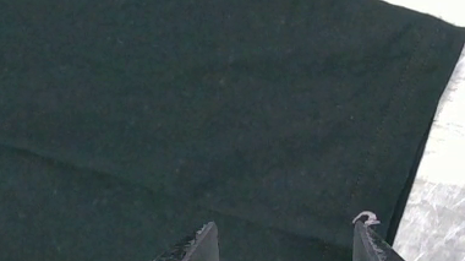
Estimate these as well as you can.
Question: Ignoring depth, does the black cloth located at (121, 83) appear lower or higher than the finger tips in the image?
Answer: higher

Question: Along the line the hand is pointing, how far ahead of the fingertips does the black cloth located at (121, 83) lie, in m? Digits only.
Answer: 0.098

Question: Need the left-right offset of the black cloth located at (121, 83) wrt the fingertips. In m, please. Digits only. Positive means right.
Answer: -0.081

